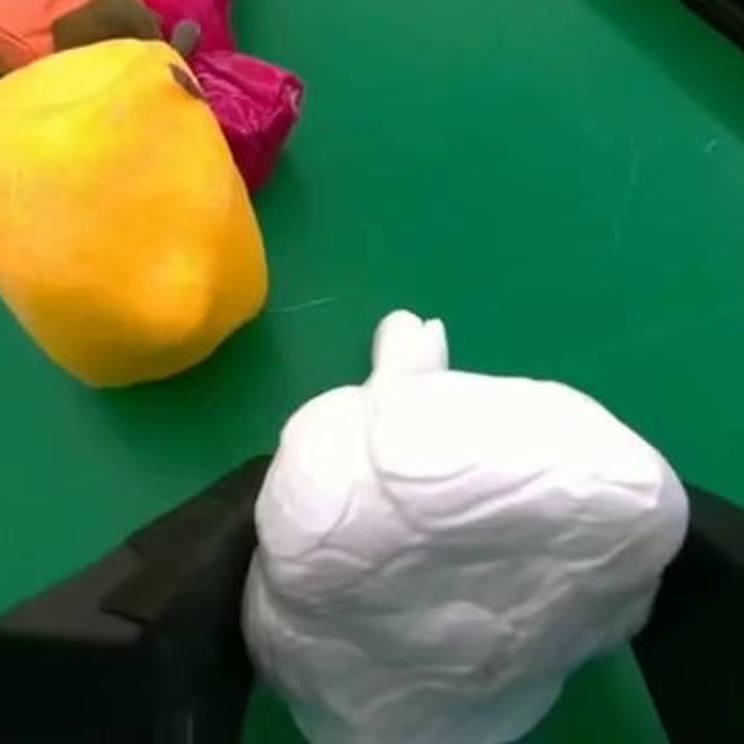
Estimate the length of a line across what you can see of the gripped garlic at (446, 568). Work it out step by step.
True size ≈ 4.5 cm
Opposite edges: (267, 477), (604, 648)
Apparent size = √((604 − 267)² + (648 − 477)²) = 378 px
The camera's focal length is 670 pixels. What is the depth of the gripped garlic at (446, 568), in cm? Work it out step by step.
Distance = focal length × true size / apparent size = 670 × 4.5 / 378 = 8.0 cm
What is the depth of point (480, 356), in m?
0.136
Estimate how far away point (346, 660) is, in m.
0.077
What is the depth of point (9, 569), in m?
0.116
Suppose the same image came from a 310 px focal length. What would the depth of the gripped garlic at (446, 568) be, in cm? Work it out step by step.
Distance = focal length × true size / apparent size = 310 × 4.5 / 378 = 3.7 cm
